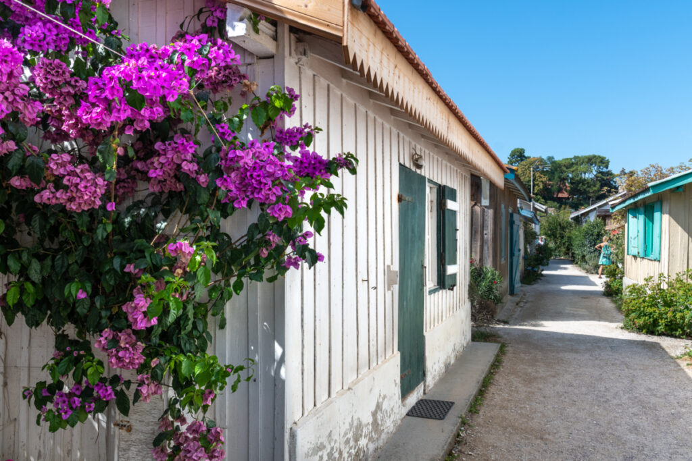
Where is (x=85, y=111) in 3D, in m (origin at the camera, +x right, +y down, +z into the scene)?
(-1.06, -0.48, 2.20)

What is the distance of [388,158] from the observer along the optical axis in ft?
14.2

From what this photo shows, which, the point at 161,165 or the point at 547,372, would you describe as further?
the point at 547,372

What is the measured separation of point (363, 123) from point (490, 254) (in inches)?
294

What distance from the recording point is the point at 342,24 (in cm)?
224

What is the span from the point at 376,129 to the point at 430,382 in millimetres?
2832

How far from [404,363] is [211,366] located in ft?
9.01

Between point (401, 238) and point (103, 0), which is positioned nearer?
point (103, 0)

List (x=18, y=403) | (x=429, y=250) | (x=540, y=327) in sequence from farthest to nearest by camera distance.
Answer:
1. (x=540, y=327)
2. (x=429, y=250)
3. (x=18, y=403)

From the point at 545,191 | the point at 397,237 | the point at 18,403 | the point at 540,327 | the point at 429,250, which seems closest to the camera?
the point at 18,403

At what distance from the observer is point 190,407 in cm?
231

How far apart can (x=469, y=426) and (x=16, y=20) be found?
429 centimetres

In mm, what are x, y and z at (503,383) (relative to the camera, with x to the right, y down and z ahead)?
(1745, 1689, 5965)

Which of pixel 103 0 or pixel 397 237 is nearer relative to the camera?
pixel 103 0

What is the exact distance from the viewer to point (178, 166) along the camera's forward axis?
7.81 feet

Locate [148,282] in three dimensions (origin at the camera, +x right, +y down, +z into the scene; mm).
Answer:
(-815, 215, 2225)

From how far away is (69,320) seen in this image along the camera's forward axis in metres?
2.55

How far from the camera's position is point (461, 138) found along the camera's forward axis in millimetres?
5211

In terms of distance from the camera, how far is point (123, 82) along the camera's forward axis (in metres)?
2.14

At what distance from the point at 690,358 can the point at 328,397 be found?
5.80 metres

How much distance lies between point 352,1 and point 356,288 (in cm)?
190

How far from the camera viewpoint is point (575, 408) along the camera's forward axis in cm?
512

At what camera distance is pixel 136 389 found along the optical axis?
2.38m
